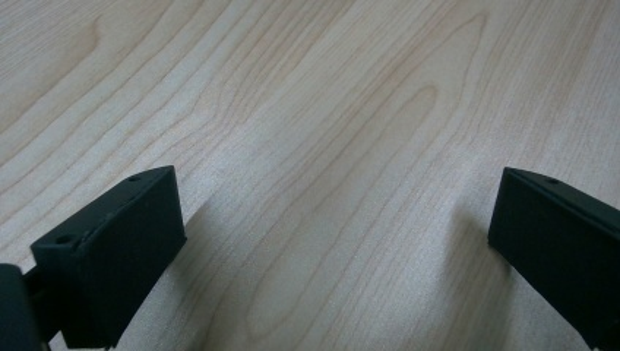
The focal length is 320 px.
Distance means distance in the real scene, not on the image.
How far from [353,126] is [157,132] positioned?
6.9cm

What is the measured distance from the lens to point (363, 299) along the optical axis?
89 millimetres

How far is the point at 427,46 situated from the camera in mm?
128

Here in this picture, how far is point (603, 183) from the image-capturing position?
0.104 m

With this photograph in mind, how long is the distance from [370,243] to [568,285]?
0.047m

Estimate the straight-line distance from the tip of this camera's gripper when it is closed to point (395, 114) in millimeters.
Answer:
32

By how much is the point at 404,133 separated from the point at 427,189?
0.85 inches

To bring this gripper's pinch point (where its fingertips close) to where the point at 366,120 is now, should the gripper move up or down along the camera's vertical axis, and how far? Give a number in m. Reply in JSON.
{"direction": "up", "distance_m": 0.022}

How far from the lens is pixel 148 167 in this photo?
4.20 inches

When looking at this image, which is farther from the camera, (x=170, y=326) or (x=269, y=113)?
(x=269, y=113)

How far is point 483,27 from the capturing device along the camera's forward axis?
0.132 metres

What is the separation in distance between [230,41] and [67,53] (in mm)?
65

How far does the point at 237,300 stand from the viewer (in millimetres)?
89

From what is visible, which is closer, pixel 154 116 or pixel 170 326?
pixel 170 326

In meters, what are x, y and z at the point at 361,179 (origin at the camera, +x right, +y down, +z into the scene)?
(0.017, 0.001, 0.104)

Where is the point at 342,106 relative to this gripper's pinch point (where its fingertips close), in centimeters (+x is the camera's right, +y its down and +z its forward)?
(0.2, -2.7, 0.4)

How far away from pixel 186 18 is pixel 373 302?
132 mm

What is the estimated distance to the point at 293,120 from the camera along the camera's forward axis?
113 mm

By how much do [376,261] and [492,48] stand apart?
10.0 cm

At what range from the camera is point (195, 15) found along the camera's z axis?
13.4 cm

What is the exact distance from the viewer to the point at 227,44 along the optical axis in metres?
0.128

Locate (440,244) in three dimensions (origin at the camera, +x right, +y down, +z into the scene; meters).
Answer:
(0.039, 0.021, 0.096)

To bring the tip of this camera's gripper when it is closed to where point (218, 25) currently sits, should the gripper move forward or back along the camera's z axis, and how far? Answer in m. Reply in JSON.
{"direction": "forward", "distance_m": 0.020}

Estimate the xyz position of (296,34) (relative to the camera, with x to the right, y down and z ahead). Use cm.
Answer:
(-0.6, -5.8, 13.0)
